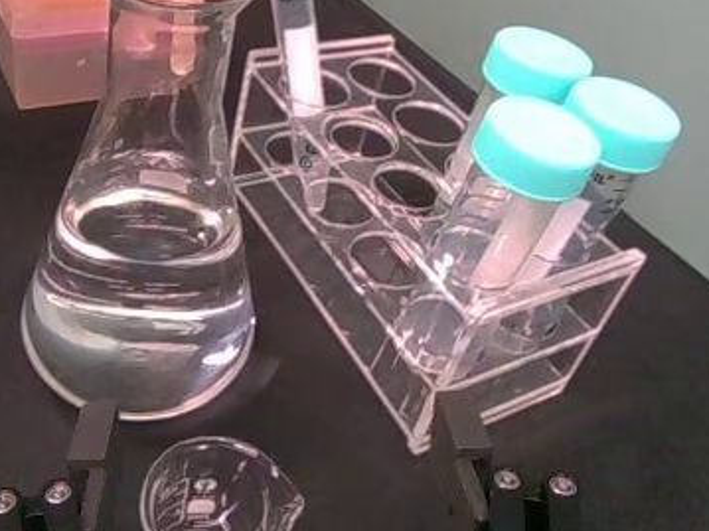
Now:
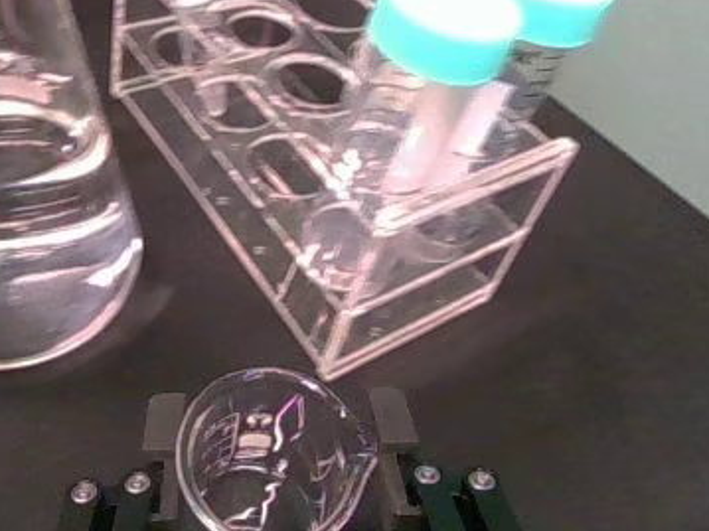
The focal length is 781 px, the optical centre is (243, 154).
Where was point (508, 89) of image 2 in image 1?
[587, 205]
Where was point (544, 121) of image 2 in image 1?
[614, 232]
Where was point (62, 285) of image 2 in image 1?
[192, 351]
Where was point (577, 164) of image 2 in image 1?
[644, 272]
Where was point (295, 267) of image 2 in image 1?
[389, 348]
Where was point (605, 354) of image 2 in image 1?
[672, 452]
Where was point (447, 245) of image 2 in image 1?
[526, 339]
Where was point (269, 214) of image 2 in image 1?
[368, 300]
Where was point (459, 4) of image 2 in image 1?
[546, 134]
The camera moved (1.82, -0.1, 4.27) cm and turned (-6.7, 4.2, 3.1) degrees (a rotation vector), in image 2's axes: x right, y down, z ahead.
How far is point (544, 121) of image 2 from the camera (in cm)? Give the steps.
Same point in image 1: (614, 232)
Lens distortion: small
Corrected for the turn = (614, 232) rotated by (6.7, -4.2, -3.1) degrees = (546, 121)
Shift in x = 546 - 544 = 2 px, too small to triangulate
Depth by eye ~ 36.8 cm
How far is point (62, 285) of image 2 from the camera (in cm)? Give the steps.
Same point in image 1: (192, 351)
Lens distortion: small
Corrected for the turn = (192, 351) rotated by (6.7, -4.2, -3.1) degrees = (144, 261)
Shift in x = 144 - 62 = 82 px
Pixels from centre = 144 - 243 = -99 px
Depth = (focal length * move right - pixels from centre * move ahead) / shift = (781 * 1.82 - (-99) * 4.27) / 82 = (1421.42 - (-422.73)) / 82 = 1844.15 / 82 = 22.5 cm
